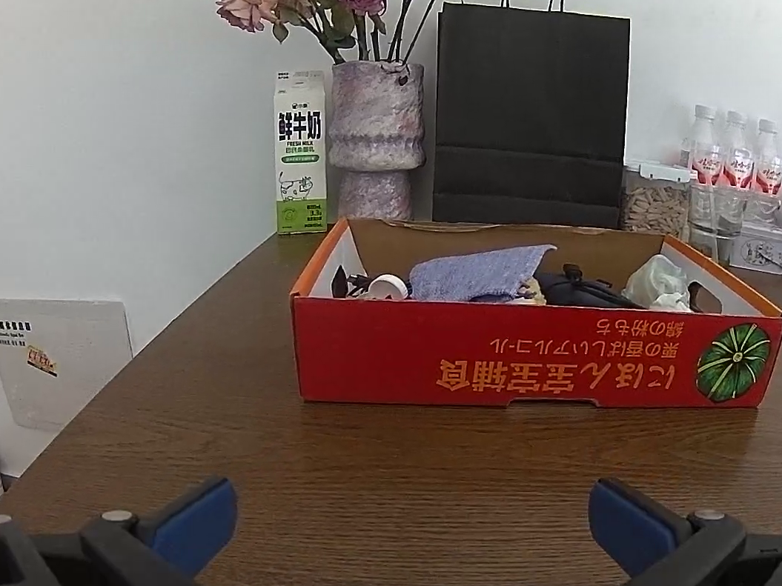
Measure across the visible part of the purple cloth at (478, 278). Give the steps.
Real size ≈ 8.8 cm
Endpoints: (411, 287), (533, 272)
Size in the image = sqrt((533 - 411)^2 + (287 - 272)^2) = 123 px
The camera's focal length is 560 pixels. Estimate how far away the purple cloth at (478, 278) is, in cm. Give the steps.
Distance from the camera = focal length * real size / size in the image = 560 * 8.8 / 123 = 40.1 cm
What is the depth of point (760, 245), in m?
0.677
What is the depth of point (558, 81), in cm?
64.5
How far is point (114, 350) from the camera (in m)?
0.981
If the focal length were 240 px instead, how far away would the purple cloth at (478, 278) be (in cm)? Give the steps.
Distance from the camera = focal length * real size / size in the image = 240 * 8.8 / 123 = 17.2 cm
